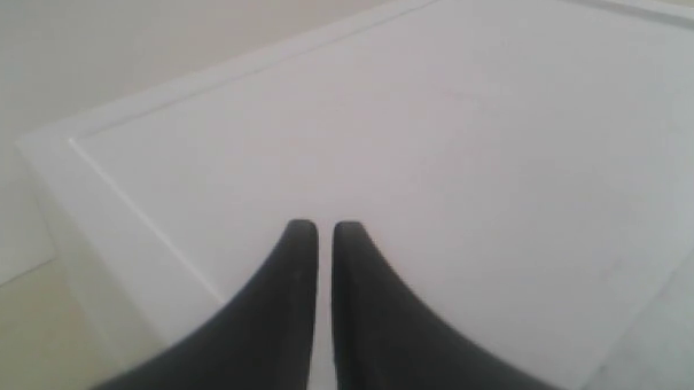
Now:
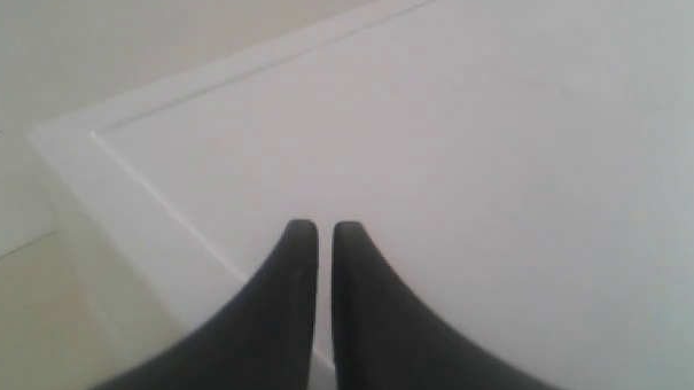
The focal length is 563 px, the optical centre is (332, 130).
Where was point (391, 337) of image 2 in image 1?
on the gripper
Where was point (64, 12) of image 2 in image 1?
[80, 41]
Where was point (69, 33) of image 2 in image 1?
[84, 62]
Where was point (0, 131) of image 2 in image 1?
[19, 155]
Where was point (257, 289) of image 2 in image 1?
on the gripper
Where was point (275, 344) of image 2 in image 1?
on the gripper
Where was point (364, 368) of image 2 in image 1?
on the gripper
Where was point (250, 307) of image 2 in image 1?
on the gripper
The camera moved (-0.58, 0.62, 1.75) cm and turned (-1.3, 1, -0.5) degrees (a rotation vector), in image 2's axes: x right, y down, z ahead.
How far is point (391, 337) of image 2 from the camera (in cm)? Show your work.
Same point in image 1: it moves with the camera, so can't triangulate
Depth ≈ 7.0 cm
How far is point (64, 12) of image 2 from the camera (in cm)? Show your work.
Same point in image 1: (80, 41)
Lens distortion: small
Corrected for the turn = (80, 41) rotated by (1.3, -1, 0.5) degrees = (68, 25)
Disparity in y = 25 - 12 = 13 px
Pixels from centre = 25 - 130 = -105 px
Depth = (focal length * move down - pixels from centre * move ahead) / disparity = (563 * 0.62 - (-105) * 1.75) / 13 = (349.06 - (-183.75)) / 13 = 532.81 / 13 = 41.0 cm
